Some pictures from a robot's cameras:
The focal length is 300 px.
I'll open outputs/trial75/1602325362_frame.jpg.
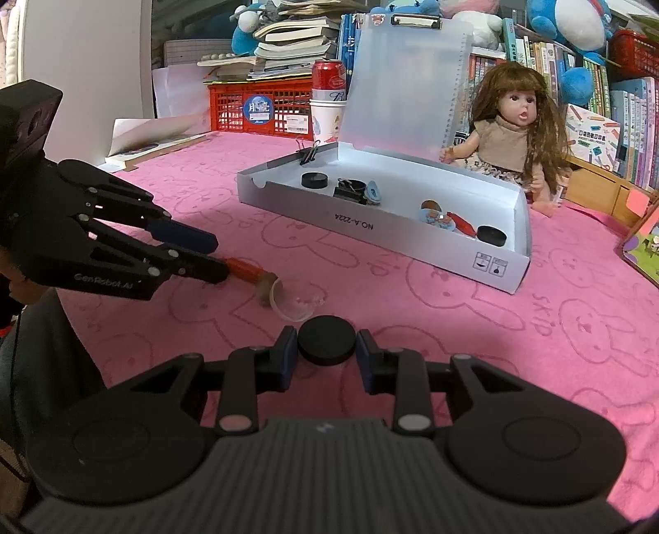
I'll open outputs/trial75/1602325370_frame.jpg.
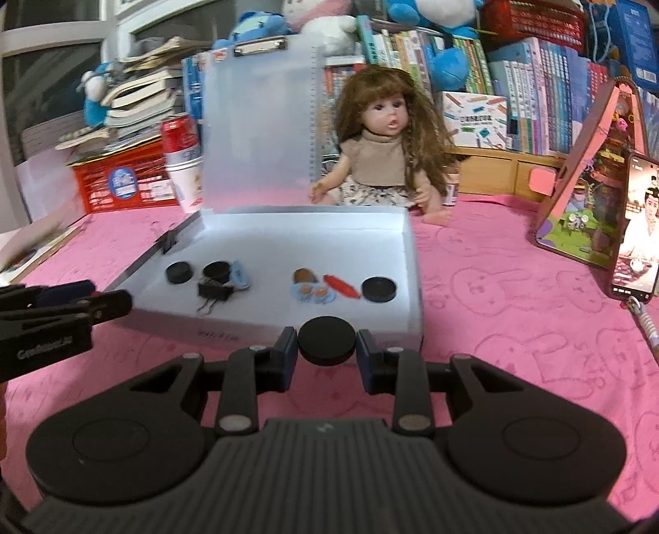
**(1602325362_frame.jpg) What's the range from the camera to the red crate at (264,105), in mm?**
Approx. 679 millimeters

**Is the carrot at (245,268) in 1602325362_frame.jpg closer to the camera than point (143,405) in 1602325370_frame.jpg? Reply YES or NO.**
NO

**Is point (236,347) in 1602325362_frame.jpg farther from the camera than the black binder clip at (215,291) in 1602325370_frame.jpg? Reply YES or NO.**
NO

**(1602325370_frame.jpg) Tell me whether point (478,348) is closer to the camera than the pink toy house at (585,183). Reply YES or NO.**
YES

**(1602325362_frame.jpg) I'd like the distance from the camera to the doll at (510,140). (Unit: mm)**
Approx. 400 millimeters

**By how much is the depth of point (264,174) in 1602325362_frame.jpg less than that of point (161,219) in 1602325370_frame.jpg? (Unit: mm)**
160 millimeters

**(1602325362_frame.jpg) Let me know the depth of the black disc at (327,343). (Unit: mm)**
Approx. 148 millimeters

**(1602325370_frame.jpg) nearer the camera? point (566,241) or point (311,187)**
Point (566,241)

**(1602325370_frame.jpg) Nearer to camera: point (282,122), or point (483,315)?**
Point (483,315)

